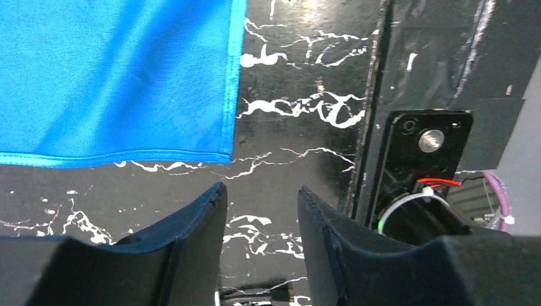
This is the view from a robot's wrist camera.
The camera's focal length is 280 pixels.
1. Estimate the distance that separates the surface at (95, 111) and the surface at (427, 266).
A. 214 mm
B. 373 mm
A. 214 mm
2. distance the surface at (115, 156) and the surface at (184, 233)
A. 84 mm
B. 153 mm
B. 153 mm
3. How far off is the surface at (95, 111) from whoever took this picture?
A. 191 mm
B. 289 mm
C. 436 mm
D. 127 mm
A. 191 mm
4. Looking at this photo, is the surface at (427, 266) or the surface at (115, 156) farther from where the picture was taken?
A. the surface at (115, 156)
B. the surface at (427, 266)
A. the surface at (115, 156)
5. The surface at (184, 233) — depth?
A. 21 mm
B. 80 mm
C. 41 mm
B. 80 mm
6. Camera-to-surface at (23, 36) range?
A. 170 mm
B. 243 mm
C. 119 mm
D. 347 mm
A. 170 mm
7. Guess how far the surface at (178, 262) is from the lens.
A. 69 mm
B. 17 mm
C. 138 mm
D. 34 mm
A. 69 mm
